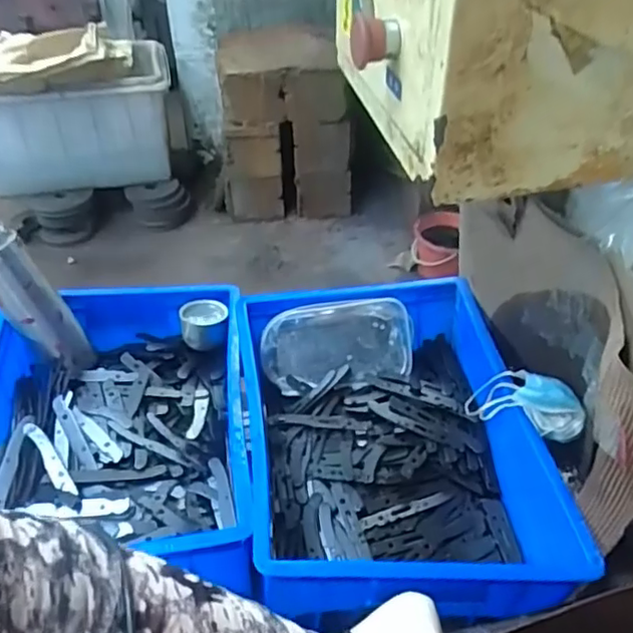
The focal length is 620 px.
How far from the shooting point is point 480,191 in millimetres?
466

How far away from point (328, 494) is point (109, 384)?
29.9 centimetres

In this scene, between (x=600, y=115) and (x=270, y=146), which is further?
(x=270, y=146)

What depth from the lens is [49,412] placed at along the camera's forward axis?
69.4 centimetres

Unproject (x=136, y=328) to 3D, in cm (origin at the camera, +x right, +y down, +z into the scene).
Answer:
(-24.8, 1.7, 85.5)

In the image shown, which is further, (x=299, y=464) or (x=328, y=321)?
(x=328, y=321)

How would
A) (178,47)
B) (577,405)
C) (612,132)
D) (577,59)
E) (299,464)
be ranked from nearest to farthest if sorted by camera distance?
(577,59)
(612,132)
(577,405)
(299,464)
(178,47)

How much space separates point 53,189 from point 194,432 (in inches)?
65.71

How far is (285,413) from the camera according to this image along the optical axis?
75.4cm

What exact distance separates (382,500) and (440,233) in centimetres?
158.1

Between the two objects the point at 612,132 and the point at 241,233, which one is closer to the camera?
the point at 612,132

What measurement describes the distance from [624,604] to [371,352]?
1.312 ft

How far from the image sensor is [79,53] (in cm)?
177.0

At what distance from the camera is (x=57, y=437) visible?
679mm

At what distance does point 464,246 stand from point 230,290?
315mm

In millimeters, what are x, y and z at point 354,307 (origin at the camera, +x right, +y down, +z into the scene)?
(49, -11, 799)

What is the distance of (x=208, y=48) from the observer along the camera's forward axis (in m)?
2.393

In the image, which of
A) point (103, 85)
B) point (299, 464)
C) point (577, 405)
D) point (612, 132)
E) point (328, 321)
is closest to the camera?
point (612, 132)

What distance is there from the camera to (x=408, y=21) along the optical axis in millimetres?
458

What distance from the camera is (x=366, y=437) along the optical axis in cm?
73.4

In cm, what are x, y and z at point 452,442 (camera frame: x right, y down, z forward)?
(16.1, 14.9, 72.6)

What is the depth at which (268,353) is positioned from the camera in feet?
2.632

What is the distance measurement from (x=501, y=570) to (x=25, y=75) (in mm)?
1838
